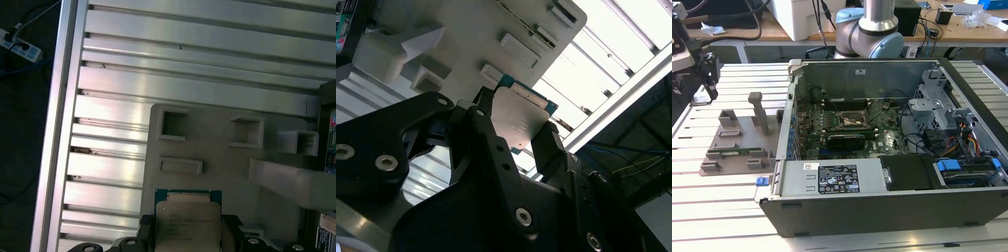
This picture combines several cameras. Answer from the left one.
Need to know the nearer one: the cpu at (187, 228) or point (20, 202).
The cpu at (187, 228).

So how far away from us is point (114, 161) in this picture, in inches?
Approximately 12.6 in.

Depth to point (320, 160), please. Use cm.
Approximately 30.2 cm.

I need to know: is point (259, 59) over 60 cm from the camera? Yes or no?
No.

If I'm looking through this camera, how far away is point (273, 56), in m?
Approximately 0.329 m.

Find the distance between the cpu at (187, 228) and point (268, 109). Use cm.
Approximately 23.3 cm.

